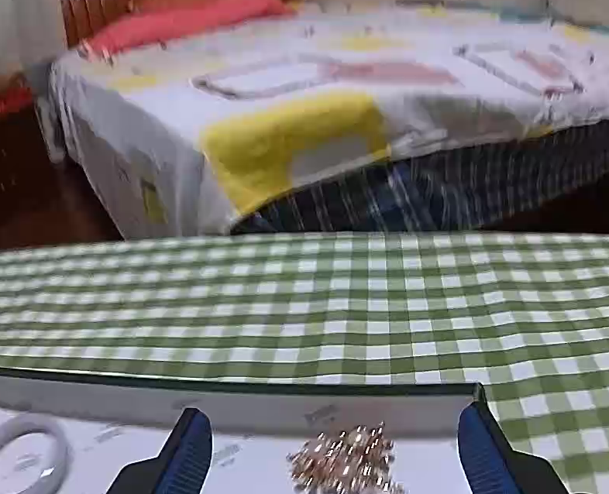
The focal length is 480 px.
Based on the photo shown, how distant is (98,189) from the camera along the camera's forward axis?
130.6 cm

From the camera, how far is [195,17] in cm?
187.6

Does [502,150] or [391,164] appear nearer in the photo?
[391,164]

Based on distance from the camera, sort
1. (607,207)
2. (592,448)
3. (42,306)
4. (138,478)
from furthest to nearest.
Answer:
(607,207), (42,306), (592,448), (138,478)

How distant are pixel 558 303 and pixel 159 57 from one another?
1.26 meters

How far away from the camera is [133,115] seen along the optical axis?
2.156 feet

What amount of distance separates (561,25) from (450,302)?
1427 millimetres

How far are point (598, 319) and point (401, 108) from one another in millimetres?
355

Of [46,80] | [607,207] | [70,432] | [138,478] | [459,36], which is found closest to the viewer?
[138,478]

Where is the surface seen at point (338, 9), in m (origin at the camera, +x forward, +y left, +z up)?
(2.020, -0.143, 1.113)

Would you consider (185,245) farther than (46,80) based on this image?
No

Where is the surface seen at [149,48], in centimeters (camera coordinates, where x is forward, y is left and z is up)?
(167.3, 60.8, 78.2)

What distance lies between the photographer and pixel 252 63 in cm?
80.9

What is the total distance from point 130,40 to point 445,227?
169.8 cm

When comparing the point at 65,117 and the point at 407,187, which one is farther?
the point at 65,117

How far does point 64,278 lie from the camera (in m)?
0.44

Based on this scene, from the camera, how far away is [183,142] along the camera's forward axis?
0.49 m

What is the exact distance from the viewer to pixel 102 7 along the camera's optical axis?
79.81 inches

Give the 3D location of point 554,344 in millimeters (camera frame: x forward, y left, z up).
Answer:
(267, -158, -60)

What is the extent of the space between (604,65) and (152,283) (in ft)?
3.66

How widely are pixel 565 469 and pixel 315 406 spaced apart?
130 mm

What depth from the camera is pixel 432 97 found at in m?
0.58

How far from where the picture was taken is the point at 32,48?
1.87 meters
